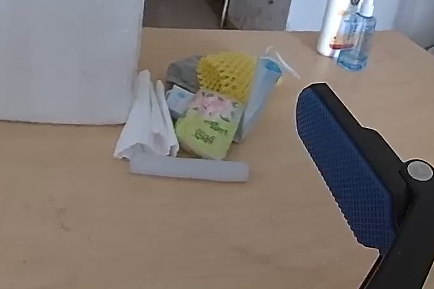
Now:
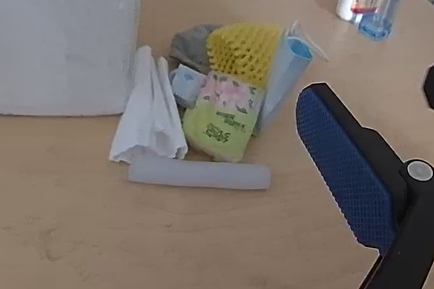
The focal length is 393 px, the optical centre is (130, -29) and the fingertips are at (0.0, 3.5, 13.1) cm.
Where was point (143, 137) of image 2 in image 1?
[143, 137]
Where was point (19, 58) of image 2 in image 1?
[40, 72]
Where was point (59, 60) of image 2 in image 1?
[74, 74]
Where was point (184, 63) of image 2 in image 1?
[177, 85]
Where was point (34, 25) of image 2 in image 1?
[55, 44]
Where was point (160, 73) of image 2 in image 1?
[157, 91]
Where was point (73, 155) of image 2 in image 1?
[83, 153]
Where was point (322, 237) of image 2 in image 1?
[293, 217]
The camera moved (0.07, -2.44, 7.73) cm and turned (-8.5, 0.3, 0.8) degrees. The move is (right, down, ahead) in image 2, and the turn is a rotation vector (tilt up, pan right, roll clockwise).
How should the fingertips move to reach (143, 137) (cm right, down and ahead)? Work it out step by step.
Same point in image 1: (143, 137)
Lens distortion: noticeable, but triangulation still works here
Corrected for the turn = (143, 137) rotated by (8.5, -0.3, -0.8) degrees = (142, 72)
Disparity in y = 72 − 137 = -65 px
Pixels from centre = 72 − (-29) = 101 px
Depth = (focal length × move down − pixels from centre × move ahead) / disparity = (393 × (-2.44) − 101 × 7.73) / (-65) = (-958.92 − 780.73) / (-65) = -1739.65 / (-65) = 26.8 cm
Right of the camera ≈ 1.0 cm
Down from the camera ≈ 12.1 cm
Offset = (right, down, depth) − fingertips = (1.0, 12.1, 26.8) − (0.0, 3.5, 13.1) = (1.0, 8.6, 13.7) cm
Between the fingers? no
